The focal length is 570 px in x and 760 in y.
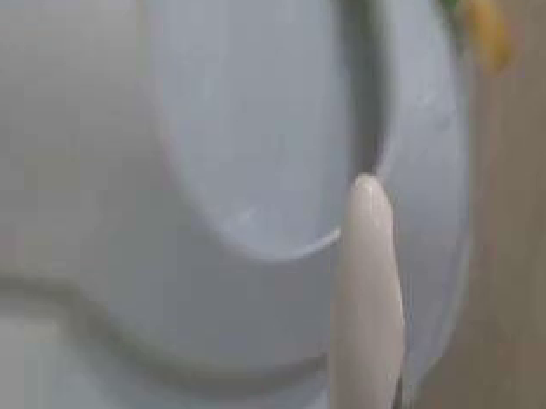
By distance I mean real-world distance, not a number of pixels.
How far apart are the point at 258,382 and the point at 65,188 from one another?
0.559 feet

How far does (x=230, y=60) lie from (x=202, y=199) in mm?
122

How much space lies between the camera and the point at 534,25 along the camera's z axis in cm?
76.4

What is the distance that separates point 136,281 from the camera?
0.35 metres

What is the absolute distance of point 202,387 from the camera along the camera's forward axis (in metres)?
0.40

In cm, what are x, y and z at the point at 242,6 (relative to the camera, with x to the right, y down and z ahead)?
(-2.2, -11.3, 45.6)

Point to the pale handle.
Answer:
[362, 326]

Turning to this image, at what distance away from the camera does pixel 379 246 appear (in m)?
0.16

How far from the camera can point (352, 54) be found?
491 millimetres

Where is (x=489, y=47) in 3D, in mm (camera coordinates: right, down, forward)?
(189, -102, 487)

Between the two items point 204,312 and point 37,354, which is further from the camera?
point 204,312

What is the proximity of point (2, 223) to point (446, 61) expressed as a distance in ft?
1.14

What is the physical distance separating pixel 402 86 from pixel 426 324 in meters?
0.15

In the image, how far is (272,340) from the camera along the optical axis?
0.40 metres

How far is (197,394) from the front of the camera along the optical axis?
400mm

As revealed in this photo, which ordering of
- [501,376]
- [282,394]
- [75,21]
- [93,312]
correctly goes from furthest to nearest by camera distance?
[501,376]
[282,394]
[93,312]
[75,21]

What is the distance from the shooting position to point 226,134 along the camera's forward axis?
0.44m

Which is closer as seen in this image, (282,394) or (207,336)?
(207,336)
